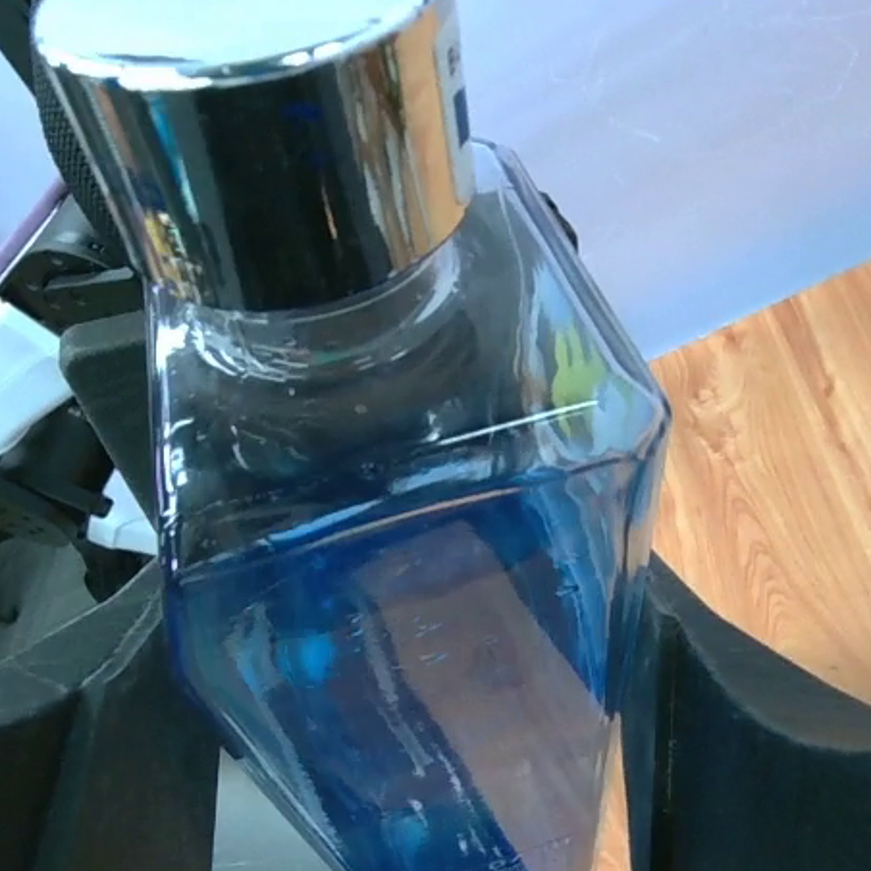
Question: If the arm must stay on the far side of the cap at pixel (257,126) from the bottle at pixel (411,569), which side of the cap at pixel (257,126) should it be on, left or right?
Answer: left

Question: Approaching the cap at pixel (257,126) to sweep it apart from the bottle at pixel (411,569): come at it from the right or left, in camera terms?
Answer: right

